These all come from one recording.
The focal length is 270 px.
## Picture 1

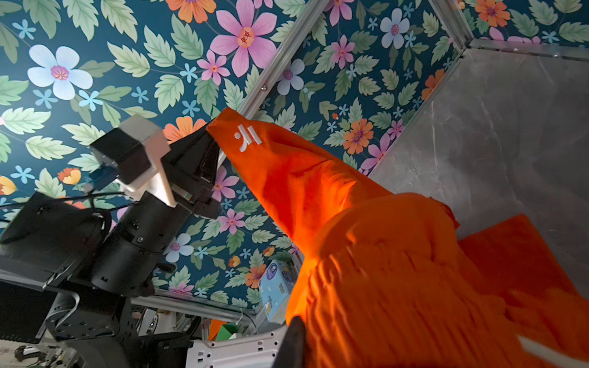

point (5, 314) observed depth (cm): 73
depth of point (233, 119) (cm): 33
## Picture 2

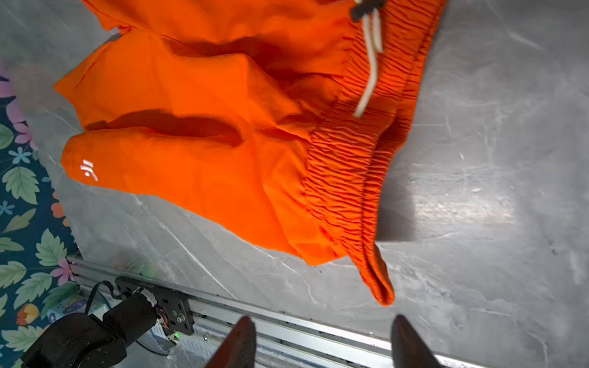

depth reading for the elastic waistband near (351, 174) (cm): 17
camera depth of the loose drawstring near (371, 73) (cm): 18
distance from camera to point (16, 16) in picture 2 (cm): 46
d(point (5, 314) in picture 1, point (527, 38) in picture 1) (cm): 136
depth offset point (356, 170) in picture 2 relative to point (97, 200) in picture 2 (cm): -35
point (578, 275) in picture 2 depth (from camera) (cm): 17
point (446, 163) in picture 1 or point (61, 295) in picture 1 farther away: point (446, 163) in picture 1
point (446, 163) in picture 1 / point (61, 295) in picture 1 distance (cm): 68
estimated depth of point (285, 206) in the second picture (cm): 22
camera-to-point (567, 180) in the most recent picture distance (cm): 16
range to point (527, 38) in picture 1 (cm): 56
